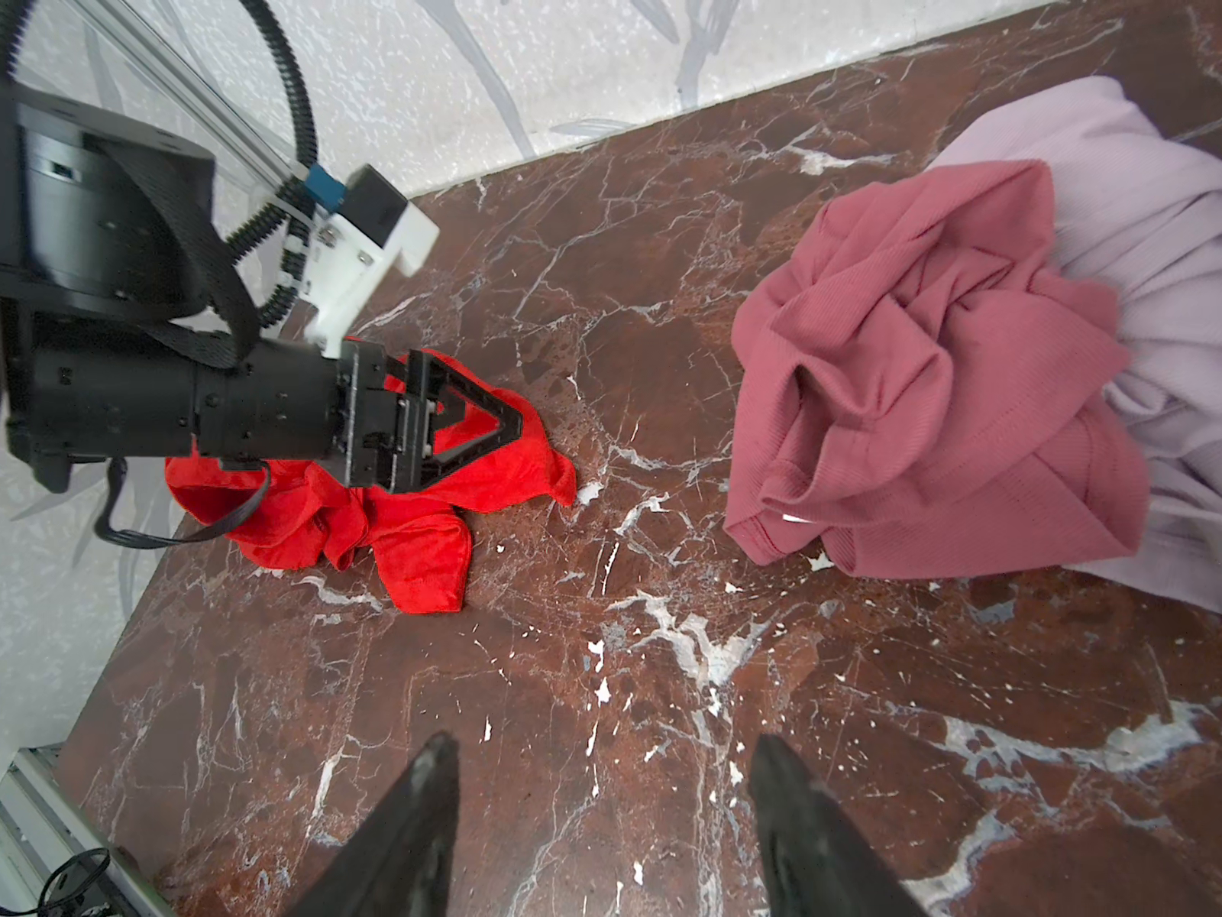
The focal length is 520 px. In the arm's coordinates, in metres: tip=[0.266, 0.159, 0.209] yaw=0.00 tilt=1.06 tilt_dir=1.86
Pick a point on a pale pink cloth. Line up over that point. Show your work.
Pale pink cloth: at (1191, 358)
Going straight down, the gripper lands at: (781, 769)
Gap right in the picture ≈ 0.192 m
Gap up in the picture ≈ 0.131 m
Picture right, in the arm's axes = (cos(yaw), sin(yaw)) = (cos(0.00), sin(0.00)) = (1.000, 0.000)
Picture up, in the arm's axes = (-sin(yaw), cos(yaw)) = (0.000, 1.000)
Move = gap right × picture right + gap up × picture up = 0.192 × (1.000, 0.000) + 0.131 × (0.000, 1.000) = (0.192, 0.131) m
New position = tip + move = (0.266, 0.159) + (0.192, 0.131) = (0.458, 0.290) m
Distance to move = √(0.192² + 0.131²) = 0.232 m
Lined up already (within 0.02 m)? 0.232 ≥ 0.02, so no
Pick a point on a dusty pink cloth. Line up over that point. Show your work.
Dusty pink cloth: at (915, 381)
Going straight down, the gripper lands at: (781, 769)
Gap right in the picture ≈ 0.092 m
Gap up in the picture ≈ 0.129 m
Picture right, in the arm's axes = (cos(yaw), sin(yaw)) = (cos(0.00), sin(0.00)) = (1.000, 0.000)
Picture up, in the arm's axes = (-sin(yaw), cos(yaw)) = (0.000, 1.000)
Move = gap right × picture right + gap up × picture up = 0.092 × (1.000, 0.000) + 0.129 × (0.000, 1.000) = (0.092, 0.129) m
New position = tip + move = (0.266, 0.159) + (0.092, 0.129) = (0.358, 0.288) m
Distance to move = √(0.092² + 0.129²) = 0.158 m
Lined up already (within 0.02 m)? 0.158 ≥ 0.02, so no
